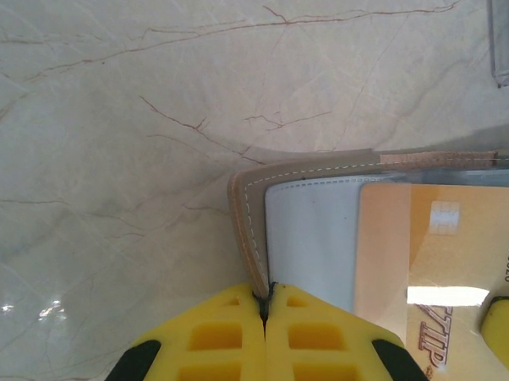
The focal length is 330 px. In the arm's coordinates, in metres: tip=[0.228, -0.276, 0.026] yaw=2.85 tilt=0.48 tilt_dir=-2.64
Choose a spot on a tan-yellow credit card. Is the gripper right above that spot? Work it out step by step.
Tan-yellow credit card: pixel (443, 249)
Going straight down, the gripper lands at: (253, 289)
Error right in the picture ≈ 0.059 m
Error up in the picture ≈ 0.011 m
Picture right, in the arm's axes = (cos(yaw), sin(yaw)) = (cos(2.85), sin(2.85)) = (-0.958, 0.287)
Picture up, in the arm's axes = (-sin(yaw), cos(yaw)) = (-0.287, -0.958)
Move = error right × picture right + error up × picture up = 0.059 × (-0.958, 0.287) + 0.011 × (-0.287, -0.958) = (-0.060, 0.006) m
Goal = tip + move = (0.228, -0.276) + (-0.060, 0.006) = (0.168, -0.270) m
Length of the move = √((-0.060)² + 0.006²) = 0.060 m
Lined up (within 0.02 m)? 0.060 ≥ 0.02, so no
